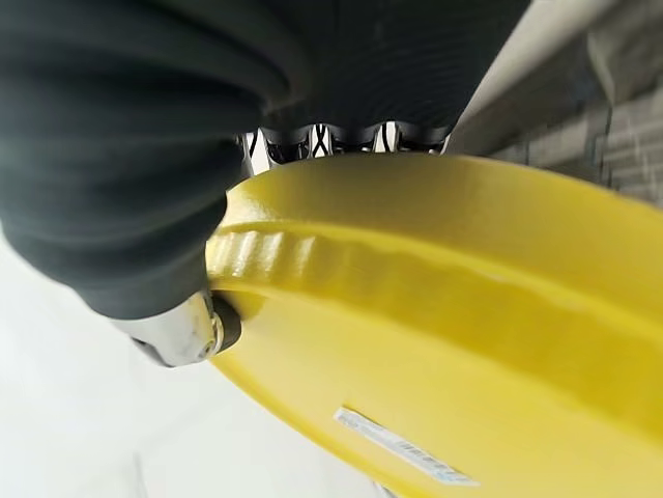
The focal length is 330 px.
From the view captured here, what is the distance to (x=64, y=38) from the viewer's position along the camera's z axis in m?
0.034

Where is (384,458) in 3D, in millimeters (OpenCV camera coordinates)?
(47, 131, 223)

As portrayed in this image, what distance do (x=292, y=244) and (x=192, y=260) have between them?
0.025 meters

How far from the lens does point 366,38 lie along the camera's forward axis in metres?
0.057

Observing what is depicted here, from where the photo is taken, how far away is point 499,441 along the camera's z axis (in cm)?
13.8

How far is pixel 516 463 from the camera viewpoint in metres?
0.150

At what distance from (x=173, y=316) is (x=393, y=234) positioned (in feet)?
0.174

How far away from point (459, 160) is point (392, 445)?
0.151 meters

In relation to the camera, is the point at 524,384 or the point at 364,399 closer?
the point at 524,384

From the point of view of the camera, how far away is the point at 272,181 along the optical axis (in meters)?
0.096

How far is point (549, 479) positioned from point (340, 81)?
0.191 m

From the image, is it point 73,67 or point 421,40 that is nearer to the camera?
point 73,67

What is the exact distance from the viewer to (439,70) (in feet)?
0.210

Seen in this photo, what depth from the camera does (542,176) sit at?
0.060 metres

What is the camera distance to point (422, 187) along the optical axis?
0.075m

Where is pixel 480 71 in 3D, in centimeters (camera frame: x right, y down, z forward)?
(3.3, -4.0, 6.7)

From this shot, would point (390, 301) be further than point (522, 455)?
No

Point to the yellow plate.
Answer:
(434, 343)
